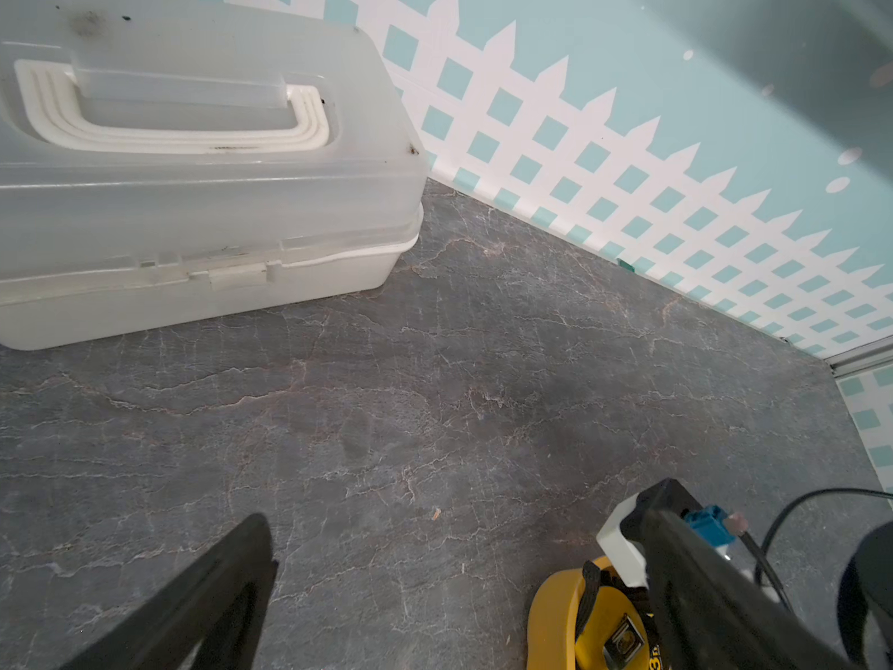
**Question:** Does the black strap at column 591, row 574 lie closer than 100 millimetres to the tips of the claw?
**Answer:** No.

